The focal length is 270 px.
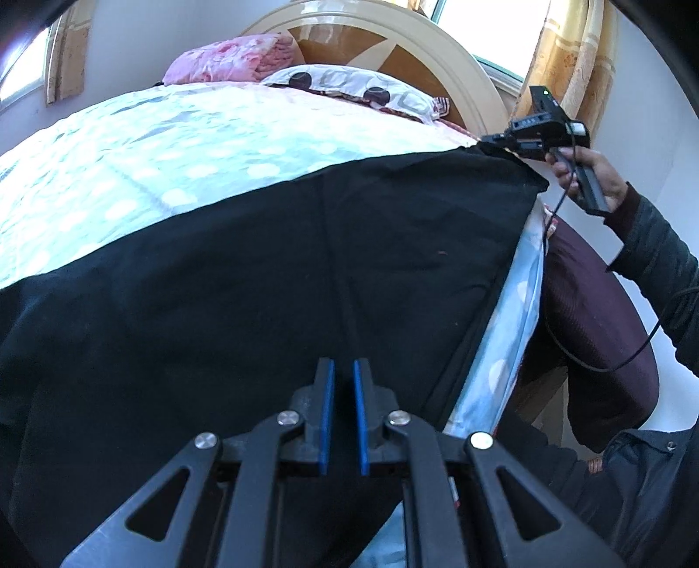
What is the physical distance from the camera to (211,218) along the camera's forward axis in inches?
5.42

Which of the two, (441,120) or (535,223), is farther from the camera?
(441,120)

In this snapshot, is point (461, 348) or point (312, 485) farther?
point (461, 348)

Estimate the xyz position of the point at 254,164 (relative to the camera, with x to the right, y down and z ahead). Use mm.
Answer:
(-87, -135, 233)

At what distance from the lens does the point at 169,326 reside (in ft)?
0.336

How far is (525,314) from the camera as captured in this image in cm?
17.6

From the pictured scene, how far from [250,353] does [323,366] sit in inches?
1.34

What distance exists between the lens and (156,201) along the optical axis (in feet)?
0.551

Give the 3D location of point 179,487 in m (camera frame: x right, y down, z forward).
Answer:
(-0.043, 0.050, 0.047)

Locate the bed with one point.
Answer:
(131, 144)

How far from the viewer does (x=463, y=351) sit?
14.7 cm

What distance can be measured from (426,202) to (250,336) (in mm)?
183

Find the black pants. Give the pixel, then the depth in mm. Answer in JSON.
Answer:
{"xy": [271, 262], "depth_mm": 139}

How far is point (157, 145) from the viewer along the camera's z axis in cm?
24.0

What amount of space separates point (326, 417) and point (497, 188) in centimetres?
30.7

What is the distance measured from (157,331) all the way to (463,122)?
1136mm

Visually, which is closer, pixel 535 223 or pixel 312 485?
pixel 312 485

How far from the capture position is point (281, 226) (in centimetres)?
15.3

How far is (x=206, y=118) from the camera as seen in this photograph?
340mm
